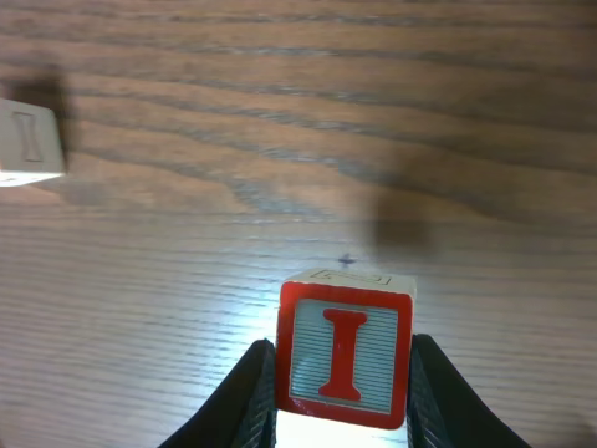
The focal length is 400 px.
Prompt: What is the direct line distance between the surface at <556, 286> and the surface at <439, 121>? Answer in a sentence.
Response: From the surface at <556, 286> to the surface at <439, 121> it is 2.9in.

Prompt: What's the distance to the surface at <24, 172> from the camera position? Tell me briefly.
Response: The camera is separated from the surface at <24, 172> by 6.6in.

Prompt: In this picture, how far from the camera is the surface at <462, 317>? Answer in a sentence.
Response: From where the picture was taken, the surface at <462, 317> is about 5.8in away.

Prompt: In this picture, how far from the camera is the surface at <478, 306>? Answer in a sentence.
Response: In camera coordinates, the surface at <478, 306> has a depth of 5.7in.

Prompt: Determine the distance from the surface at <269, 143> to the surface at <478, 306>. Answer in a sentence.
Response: The distance from the surface at <269, 143> to the surface at <478, 306> is 4.0in.

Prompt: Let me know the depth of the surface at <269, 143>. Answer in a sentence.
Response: The range from the camera to the surface at <269, 143> is 6.3in.

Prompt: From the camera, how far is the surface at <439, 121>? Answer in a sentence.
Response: The photo places the surface at <439, 121> at a depth of 5.6in.

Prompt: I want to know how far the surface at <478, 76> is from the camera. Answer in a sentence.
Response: The estimated depth of the surface at <478, 76> from the camera is 5.4in.

